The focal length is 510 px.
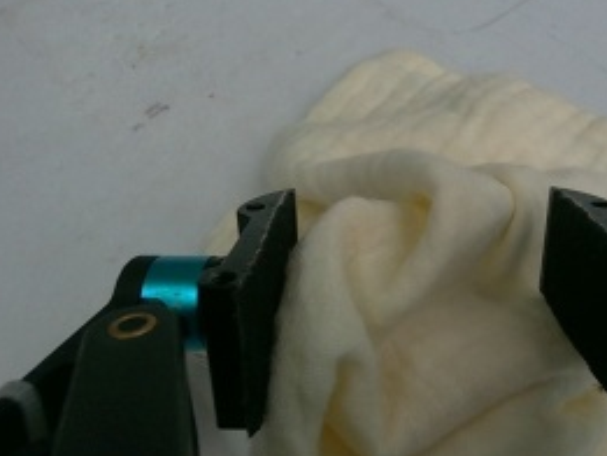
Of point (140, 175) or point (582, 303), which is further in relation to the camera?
point (140, 175)

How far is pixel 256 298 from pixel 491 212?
51mm

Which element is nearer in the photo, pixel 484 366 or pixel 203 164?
pixel 484 366

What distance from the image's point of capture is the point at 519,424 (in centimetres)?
9.3

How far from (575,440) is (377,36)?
0.530 feet

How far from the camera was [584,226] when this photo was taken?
0.08 m

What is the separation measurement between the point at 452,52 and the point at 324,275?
0.443 feet

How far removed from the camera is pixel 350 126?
16.3 cm

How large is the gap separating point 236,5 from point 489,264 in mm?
167

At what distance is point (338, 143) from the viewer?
0.15m

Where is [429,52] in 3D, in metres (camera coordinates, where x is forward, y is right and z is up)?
(0.192, 0.050, 0.069)

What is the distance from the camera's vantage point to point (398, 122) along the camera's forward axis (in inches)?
6.22

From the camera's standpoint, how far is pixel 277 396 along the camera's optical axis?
0.09m

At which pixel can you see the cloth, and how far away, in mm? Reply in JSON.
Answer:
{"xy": [412, 315], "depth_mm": 103}

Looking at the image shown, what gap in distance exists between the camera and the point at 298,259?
0.324 feet

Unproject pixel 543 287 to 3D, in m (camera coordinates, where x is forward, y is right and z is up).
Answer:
(0.101, 0.050, -0.013)

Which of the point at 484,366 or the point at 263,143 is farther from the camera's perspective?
the point at 263,143

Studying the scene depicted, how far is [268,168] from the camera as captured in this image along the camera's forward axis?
0.17m
